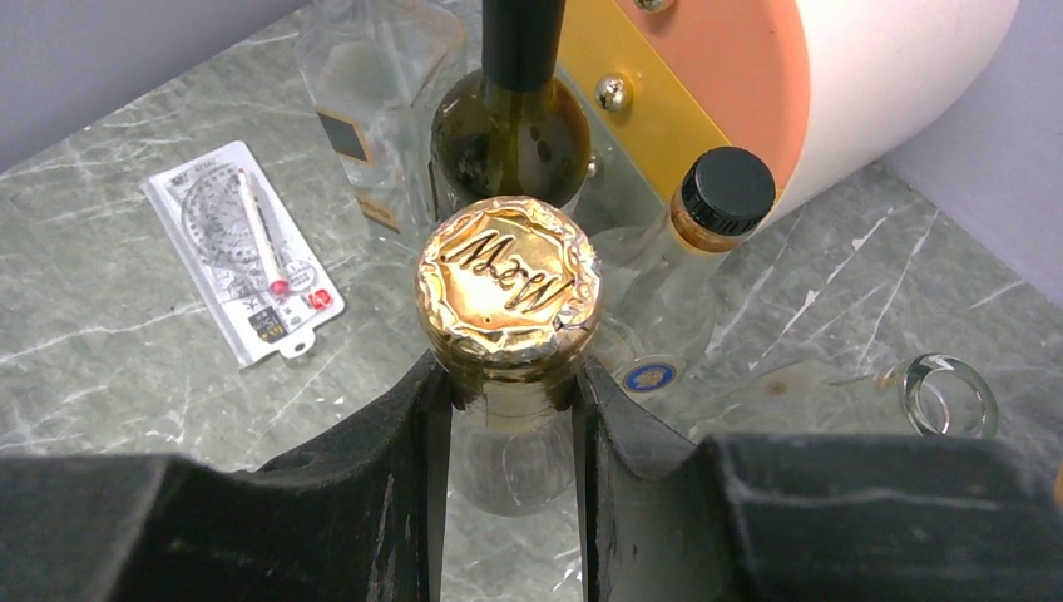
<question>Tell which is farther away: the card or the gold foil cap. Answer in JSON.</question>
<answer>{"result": "card"}</answer>
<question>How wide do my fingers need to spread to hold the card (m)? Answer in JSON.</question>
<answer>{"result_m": 0.082}</answer>
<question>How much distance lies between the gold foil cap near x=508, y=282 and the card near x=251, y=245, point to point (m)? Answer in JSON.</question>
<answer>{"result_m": 0.376}</answer>
